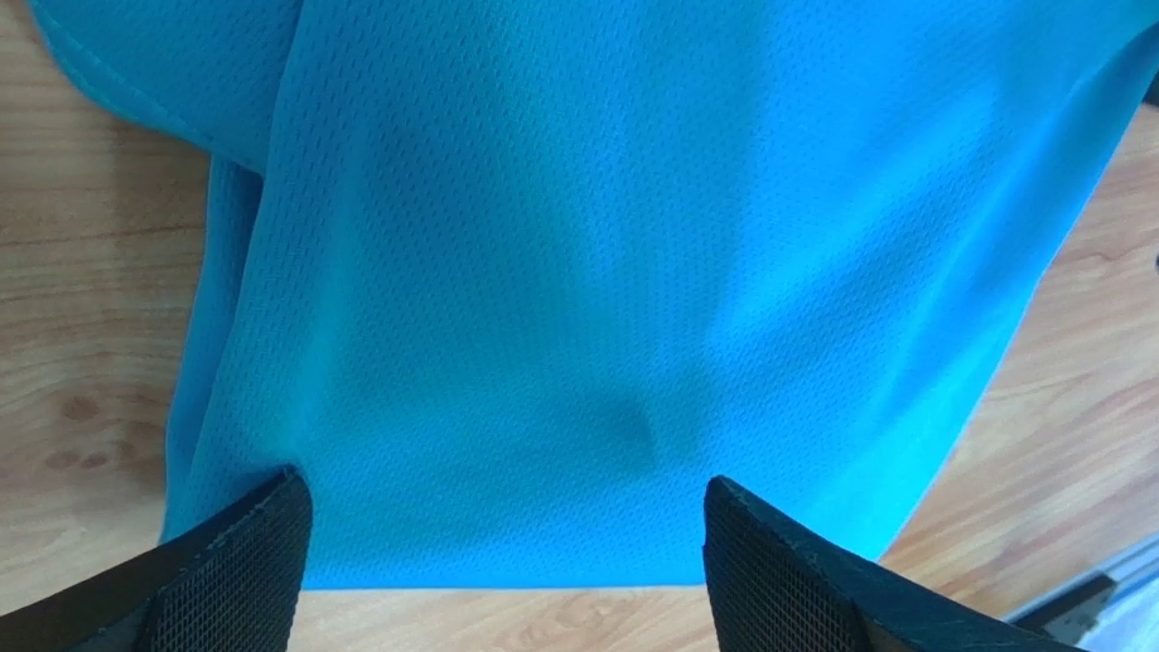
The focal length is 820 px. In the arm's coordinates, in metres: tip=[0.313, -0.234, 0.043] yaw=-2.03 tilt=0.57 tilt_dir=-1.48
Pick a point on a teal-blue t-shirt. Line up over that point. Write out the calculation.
Teal-blue t-shirt: pixel (656, 175)
Going straight down, the gripper lands at: (475, 459)
Error right in the image: about 0.035 m
Error up in the image: about 0.051 m
Image right, in the arm's axes = (cos(yaw), sin(yaw)) = (cos(-2.03), sin(-2.03)) = (-0.443, -0.896)
Image up, in the arm's axes = (-sin(yaw), cos(yaw)) = (0.896, -0.443)
Move = error right * image right + error up * image up = 0.035 * (-0.443, -0.896) + 0.051 * (0.896, -0.443) = (0.030, -0.054) m
New position = tip + move = (0.313, -0.234) + (0.030, -0.054) = (0.343, -0.288) m
Length of the move = sqrt(0.030^2 + (-0.054)^2) = 0.062 m
Lined up to begin with (within 0.02 m)? 0.062 >= 0.02, so no
